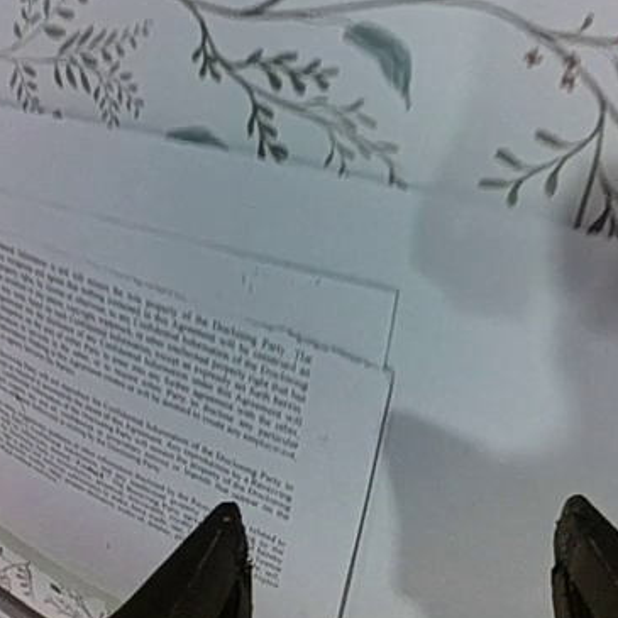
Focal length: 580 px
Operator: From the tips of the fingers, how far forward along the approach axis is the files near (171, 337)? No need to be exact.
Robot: Around 9 cm to go.
